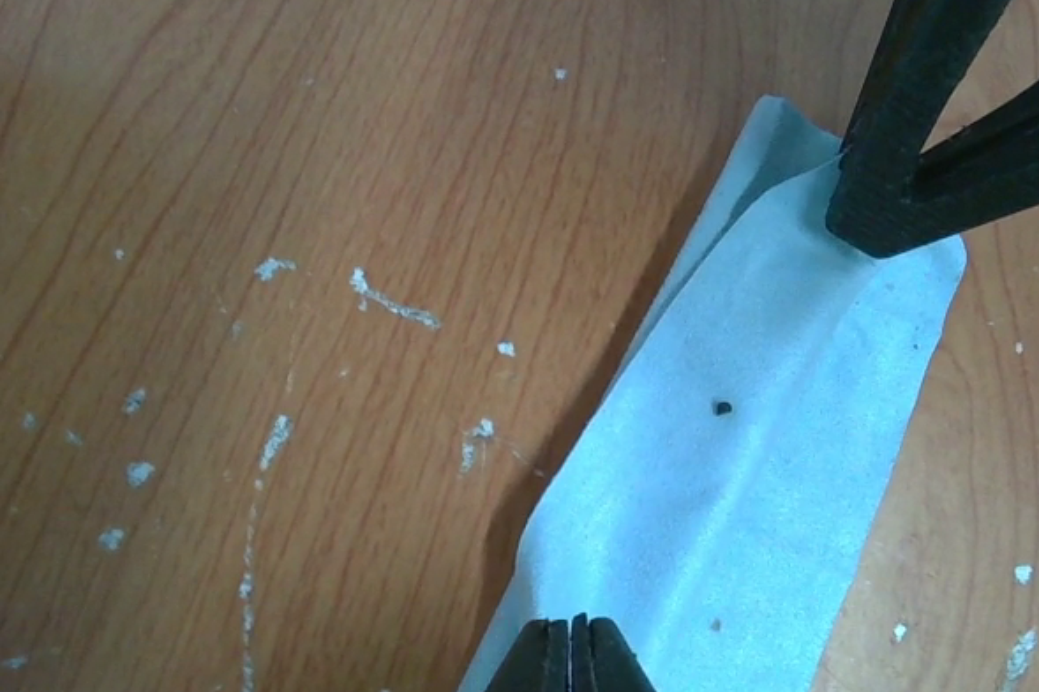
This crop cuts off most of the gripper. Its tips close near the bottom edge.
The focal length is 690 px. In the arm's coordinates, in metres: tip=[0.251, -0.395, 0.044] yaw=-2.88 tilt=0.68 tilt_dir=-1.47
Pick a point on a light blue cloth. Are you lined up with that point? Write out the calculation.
Light blue cloth: pixel (695, 526)
Going straight down, the gripper lands at: (568, 662)
Offset right in the picture: about 0.026 m
Offset up in the picture: about 0.020 m
Picture right, in the arm's axes = (cos(yaw), sin(yaw)) = (cos(-2.88), sin(-2.88)) = (-0.966, -0.259)
Picture up, in the arm's axes = (-sin(yaw), cos(yaw)) = (0.259, -0.966)
Move = offset right * picture right + offset up * picture up = 0.026 * (-0.966, -0.259) + 0.020 * (0.259, -0.966) = (-0.020, -0.026) m
Goal = tip + move = (0.251, -0.395) + (-0.020, -0.026) = (0.231, -0.421) m
Length of the move = sqrt((-0.020)^2 + (-0.026)^2) = 0.033 m
Lined up (within 0.02 m)? 0.033 >= 0.02, so no
